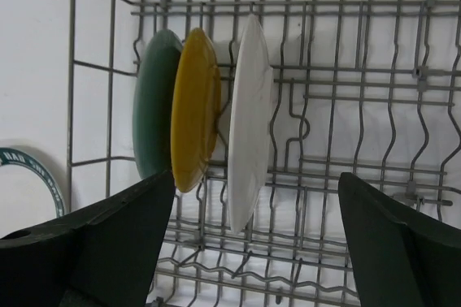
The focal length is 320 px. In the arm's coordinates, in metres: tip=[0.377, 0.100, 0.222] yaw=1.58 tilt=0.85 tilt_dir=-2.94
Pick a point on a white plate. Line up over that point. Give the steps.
White plate: pixel (250, 140)
Where the gripper would land: (302, 148)
Error right in the picture: about -0.022 m
Error up in the picture: about 0.014 m
Picture right, in the arm's axes = (cos(yaw), sin(yaw)) = (cos(1.58), sin(1.58)) = (-0.009, 1.000)
Picture up, in the arm's axes = (-sin(yaw), cos(yaw)) = (-1.000, -0.009)
Move = error right * picture right + error up * picture up = -0.022 * (-0.009, 1.000) + 0.014 * (-1.000, -0.009) = (-0.014, -0.022) m
Goal = tip + move = (0.377, 0.100) + (-0.014, -0.022) = (0.363, 0.078) m
Distance to move = sqrt((-0.014)^2 + (-0.022)^2) = 0.026 m
Lined up before the move (within 0.02 m)? 0.026 >= 0.02, so no
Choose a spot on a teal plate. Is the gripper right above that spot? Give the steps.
Teal plate: pixel (158, 69)
Where the gripper would land: (302, 148)
Error right in the picture: about -0.096 m
Error up in the picture: about 0.067 m
Picture right, in the arm's axes = (cos(yaw), sin(yaw)) = (cos(1.58), sin(1.58)) = (-0.009, 1.000)
Picture up, in the arm's axes = (-sin(yaw), cos(yaw)) = (-1.000, -0.009)
Move = error right * picture right + error up * picture up = -0.096 * (-0.009, 1.000) + 0.067 * (-1.000, -0.009) = (-0.066, -0.097) m
Goal = tip + move = (0.377, 0.100) + (-0.066, -0.097) = (0.311, 0.003) m
Distance to move = sqrt((-0.066)^2 + (-0.097)^2) = 0.117 m
Lined up (within 0.02 m)? 0.117 >= 0.02, so no
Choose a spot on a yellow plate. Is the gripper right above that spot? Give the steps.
Yellow plate: pixel (196, 110)
Where the gripper would land: (302, 148)
Error right in the picture: about -0.069 m
Error up in the picture: about 0.037 m
Picture right, in the arm's axes = (cos(yaw), sin(yaw)) = (cos(1.58), sin(1.58)) = (-0.009, 1.000)
Picture up, in the arm's axes = (-sin(yaw), cos(yaw)) = (-1.000, -0.009)
Move = error right * picture right + error up * picture up = -0.069 * (-0.009, 1.000) + 0.037 * (-1.000, -0.009) = (-0.036, -0.069) m
Goal = tip + move = (0.377, 0.100) + (-0.036, -0.069) = (0.341, 0.031) m
Distance to move = sqrt((-0.036)^2 + (-0.069)^2) = 0.078 m
Lined up (within 0.02 m)? 0.078 >= 0.02, so no
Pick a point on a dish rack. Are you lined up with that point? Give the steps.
Dish rack: pixel (277, 276)
Where the gripper would land: (302, 148)
Error right in the picture: about -0.028 m
Error up in the picture: about -0.148 m
Picture right, in the arm's axes = (cos(yaw), sin(yaw)) = (cos(1.58), sin(1.58)) = (-0.009, 1.000)
Picture up, in the arm's axes = (-sin(yaw), cos(yaw)) = (-1.000, -0.009)
Move = error right * picture right + error up * picture up = -0.028 * (-0.009, 1.000) + (-0.148) * (-1.000, -0.009) = (0.148, -0.027) m
Goal = tip + move = (0.377, 0.100) + (0.148, -0.027) = (0.525, 0.073) m
Distance to move = sqrt(0.148^2 + (-0.027)^2) = 0.150 m
Lined up (within 0.02 m)? 0.150 >= 0.02, so no
